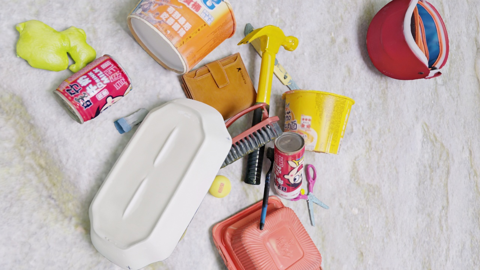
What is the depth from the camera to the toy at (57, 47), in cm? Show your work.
Edge pixels: (17, 41), (95, 54)
True span across the line of sight: about 11.7 cm
Apparent span = sqrt((95 - 17)^2 + (54 - 41)^2) = 79 px
Focal length: about 340 px
Depth = focal length * true span / apparent span = 340 * 11.7 / 79 = 50.4 cm
